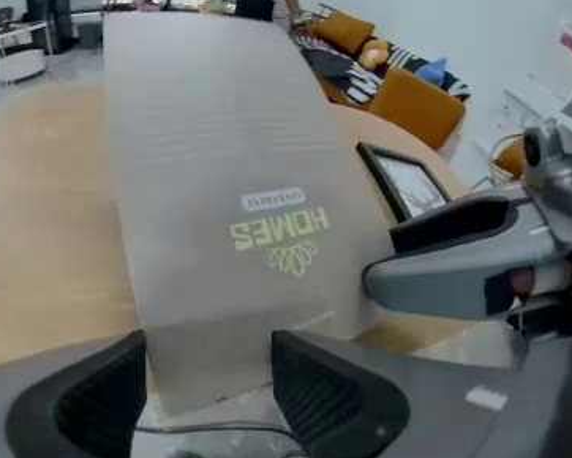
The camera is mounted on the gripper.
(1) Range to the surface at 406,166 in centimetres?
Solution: ~42.8 centimeters.
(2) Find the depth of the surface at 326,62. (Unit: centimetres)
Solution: ~149.0 centimeters.
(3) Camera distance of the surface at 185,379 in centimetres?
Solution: ~8.3 centimeters.
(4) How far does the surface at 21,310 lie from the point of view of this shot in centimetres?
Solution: ~9.7 centimeters.
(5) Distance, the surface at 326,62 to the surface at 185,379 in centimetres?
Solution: ~187.3 centimeters.
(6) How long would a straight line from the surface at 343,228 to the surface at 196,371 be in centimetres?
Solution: ~10.1 centimeters.
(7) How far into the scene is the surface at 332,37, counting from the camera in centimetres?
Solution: ~204.8 centimeters.
